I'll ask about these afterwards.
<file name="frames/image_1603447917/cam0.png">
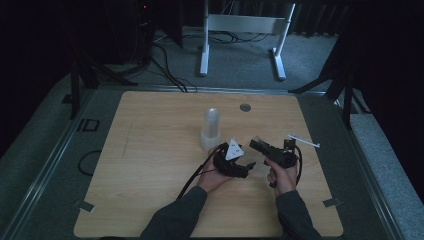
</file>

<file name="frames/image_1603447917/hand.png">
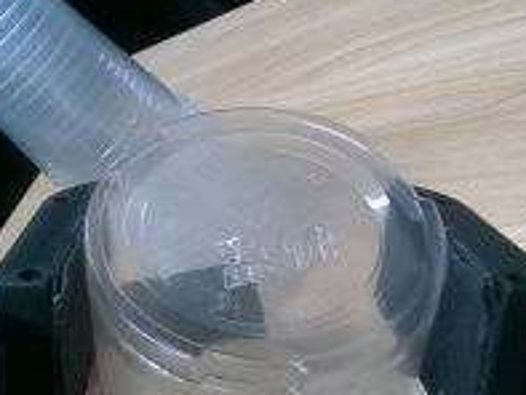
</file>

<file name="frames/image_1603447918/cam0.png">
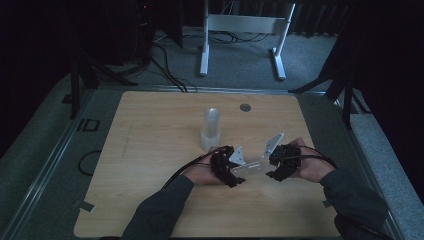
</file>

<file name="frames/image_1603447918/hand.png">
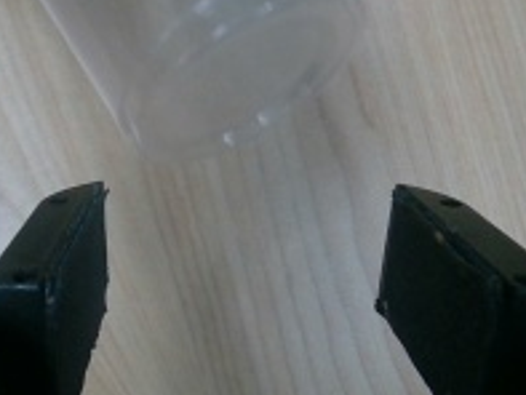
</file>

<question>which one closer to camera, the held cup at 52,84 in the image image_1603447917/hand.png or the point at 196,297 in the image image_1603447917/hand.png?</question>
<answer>the point at 196,297 in the image image_1603447917/hand.png</answer>
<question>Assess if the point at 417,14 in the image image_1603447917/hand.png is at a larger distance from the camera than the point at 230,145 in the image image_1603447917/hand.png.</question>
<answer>Yes.</answer>
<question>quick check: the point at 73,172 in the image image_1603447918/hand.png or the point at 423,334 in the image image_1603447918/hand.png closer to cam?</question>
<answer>The closer one is the point at 423,334 in the image image_1603447918/hand.png.</answer>
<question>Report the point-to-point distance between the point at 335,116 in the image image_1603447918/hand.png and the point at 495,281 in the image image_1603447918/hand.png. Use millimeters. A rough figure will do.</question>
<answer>I'd say 140 mm.</answer>
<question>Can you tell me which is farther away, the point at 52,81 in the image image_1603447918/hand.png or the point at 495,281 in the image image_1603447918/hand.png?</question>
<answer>The point at 52,81 in the image image_1603447918/hand.png is the more distant one.</answer>
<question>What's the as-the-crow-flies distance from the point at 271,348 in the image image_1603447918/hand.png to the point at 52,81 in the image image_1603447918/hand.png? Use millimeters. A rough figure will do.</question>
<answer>Roughly 118 mm.</answer>
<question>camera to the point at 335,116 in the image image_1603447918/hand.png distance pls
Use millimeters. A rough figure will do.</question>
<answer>Roughly 210 mm.</answer>
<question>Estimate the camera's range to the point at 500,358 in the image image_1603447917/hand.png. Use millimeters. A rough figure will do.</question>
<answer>The camera is 79 mm from the point at 500,358 in the image image_1603447917/hand.png.</answer>
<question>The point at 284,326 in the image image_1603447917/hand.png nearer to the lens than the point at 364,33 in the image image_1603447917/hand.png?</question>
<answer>Yes.</answer>
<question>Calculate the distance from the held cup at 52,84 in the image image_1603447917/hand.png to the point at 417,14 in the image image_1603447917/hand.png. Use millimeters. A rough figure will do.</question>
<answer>~237 mm</answer>
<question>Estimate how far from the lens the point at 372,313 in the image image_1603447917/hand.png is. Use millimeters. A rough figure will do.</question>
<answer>It's 83 mm away.</answer>
